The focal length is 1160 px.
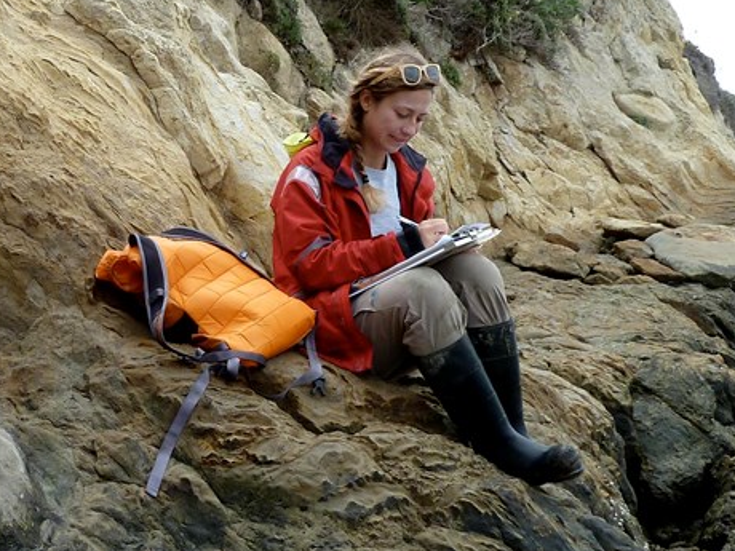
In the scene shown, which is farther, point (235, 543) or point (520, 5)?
point (520, 5)

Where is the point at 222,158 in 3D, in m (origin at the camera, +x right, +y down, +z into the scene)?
(-0.83, -0.67, 6.63)

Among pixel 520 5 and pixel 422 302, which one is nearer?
pixel 422 302

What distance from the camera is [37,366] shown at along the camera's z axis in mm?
3870

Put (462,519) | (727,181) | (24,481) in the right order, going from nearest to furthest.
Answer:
1. (24,481)
2. (462,519)
3. (727,181)

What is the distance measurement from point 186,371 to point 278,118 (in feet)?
15.0

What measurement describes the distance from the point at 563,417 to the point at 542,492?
3.85 feet

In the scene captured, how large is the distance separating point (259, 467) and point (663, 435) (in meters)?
3.55

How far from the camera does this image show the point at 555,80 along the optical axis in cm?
1453

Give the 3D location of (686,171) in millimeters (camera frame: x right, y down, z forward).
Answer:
(4112, -1340, 14972)

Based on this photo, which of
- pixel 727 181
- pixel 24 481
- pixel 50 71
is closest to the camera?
pixel 24 481

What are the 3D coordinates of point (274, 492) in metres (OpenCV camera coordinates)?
(-0.30, 0.71, 3.77)

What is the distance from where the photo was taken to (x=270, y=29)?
10346 mm

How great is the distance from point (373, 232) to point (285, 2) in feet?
21.6

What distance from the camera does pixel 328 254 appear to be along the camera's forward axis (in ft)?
14.1

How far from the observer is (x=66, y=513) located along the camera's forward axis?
3389 millimetres

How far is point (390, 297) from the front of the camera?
13.6 ft

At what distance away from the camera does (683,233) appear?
1128 cm

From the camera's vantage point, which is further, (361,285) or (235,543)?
(361,285)

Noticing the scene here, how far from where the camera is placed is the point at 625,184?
13.8 meters

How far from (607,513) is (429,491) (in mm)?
1378

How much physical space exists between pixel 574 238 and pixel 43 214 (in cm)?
793

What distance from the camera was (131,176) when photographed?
5142mm
